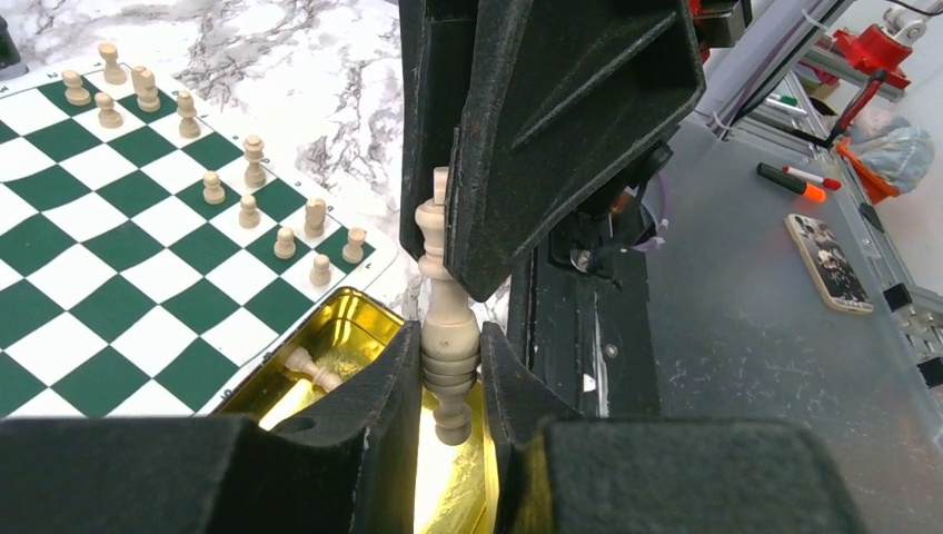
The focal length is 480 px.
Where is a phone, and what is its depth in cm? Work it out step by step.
Pixel: (840, 286)
Opposite edges: (802, 216), (854, 313)
Apparent span = √((854 - 802)² + (313 - 216)²) = 110 px
Physical span ≈ 15.0 cm
Distance = focal length · physical span / apparent span = 480 · 15.0 / 110 = 65.5 cm
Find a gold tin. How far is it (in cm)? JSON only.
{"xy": [345, 334], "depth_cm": 36.2}
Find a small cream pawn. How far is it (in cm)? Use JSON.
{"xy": [109, 117], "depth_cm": 39.5}
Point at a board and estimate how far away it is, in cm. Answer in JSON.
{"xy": [155, 300], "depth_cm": 33.4}
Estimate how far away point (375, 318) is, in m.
0.343
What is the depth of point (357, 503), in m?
0.055
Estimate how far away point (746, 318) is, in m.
0.533
